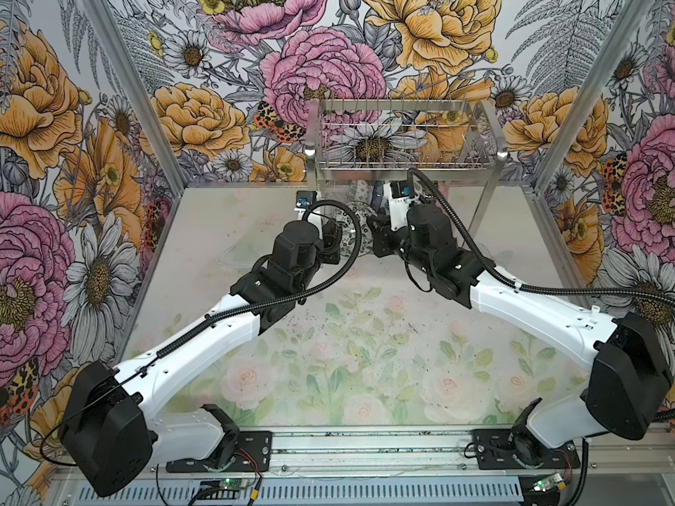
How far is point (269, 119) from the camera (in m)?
1.07
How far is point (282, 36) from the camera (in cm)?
90.9
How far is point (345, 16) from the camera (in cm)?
87.4
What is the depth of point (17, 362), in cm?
64.6
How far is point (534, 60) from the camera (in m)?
0.96
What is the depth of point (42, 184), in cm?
69.6
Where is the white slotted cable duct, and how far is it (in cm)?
(478, 491), 71.9 cm
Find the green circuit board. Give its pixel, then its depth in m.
(227, 483), 0.715 m
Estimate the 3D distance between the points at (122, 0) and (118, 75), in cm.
16.9
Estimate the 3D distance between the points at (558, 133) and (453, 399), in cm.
82.4
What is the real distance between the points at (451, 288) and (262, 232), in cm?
66.4
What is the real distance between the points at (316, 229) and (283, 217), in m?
0.56
